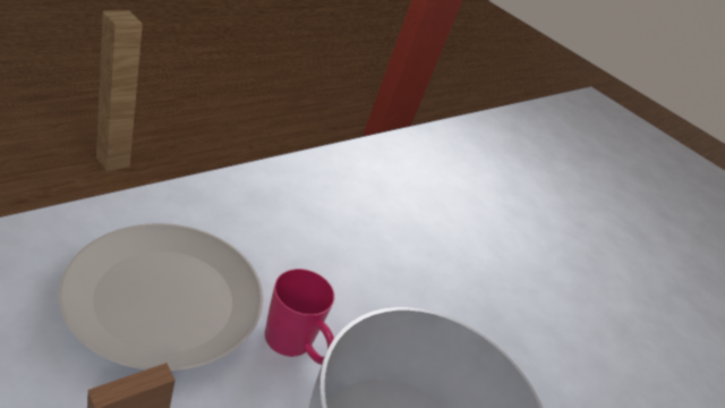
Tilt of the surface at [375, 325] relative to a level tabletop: 88 degrees
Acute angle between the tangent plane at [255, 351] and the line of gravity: 90 degrees
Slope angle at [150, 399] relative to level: 90 degrees
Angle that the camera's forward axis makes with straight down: 55 degrees
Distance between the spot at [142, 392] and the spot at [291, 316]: 6.7 in
